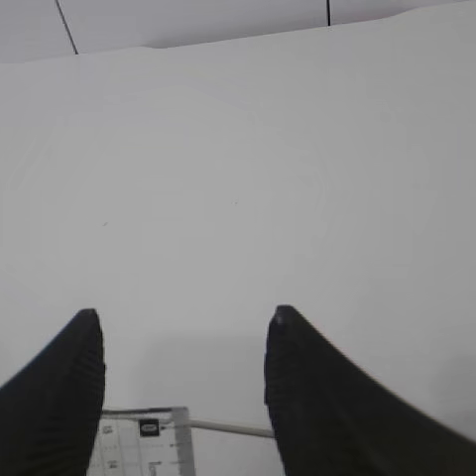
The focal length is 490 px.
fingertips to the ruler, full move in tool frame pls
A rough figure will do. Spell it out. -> Left by two centimetres; down by fifteen centimetres; forward by nine centimetres
